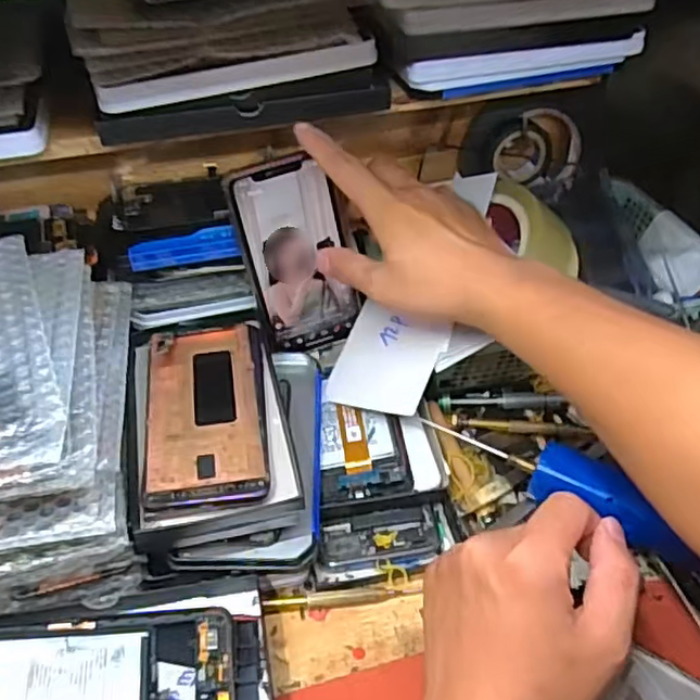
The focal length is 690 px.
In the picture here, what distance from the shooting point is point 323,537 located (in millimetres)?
458

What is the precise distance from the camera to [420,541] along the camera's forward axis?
459 millimetres

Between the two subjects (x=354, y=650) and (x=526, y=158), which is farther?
(x=526, y=158)

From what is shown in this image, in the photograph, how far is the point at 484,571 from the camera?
0.325 metres

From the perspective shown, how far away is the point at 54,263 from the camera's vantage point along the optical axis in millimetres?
429

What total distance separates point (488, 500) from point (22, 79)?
1.298 ft

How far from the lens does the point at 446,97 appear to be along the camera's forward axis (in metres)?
0.497

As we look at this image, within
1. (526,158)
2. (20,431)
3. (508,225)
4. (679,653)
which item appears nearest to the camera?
(20,431)

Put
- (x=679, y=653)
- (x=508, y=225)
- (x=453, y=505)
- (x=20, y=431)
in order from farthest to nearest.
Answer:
1. (x=508, y=225)
2. (x=453, y=505)
3. (x=679, y=653)
4. (x=20, y=431)

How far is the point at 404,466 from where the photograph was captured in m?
0.467

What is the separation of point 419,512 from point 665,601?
0.157 meters

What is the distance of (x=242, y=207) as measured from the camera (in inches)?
18.65

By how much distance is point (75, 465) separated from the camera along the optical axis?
338 millimetres

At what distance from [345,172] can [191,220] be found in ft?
0.404

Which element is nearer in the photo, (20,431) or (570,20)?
(20,431)

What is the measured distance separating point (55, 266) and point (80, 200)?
119mm

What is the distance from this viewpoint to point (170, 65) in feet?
1.356

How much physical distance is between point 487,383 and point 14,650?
36.4 cm

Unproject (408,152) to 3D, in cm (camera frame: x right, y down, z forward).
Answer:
(4.9, -16.7, 58.7)

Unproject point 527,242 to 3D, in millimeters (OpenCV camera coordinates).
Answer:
(129, -78, 506)

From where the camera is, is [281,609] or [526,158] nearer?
[281,609]

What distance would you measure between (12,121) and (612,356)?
367 millimetres

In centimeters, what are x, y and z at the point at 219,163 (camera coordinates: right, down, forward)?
(-10.1, -14.5, 53.7)
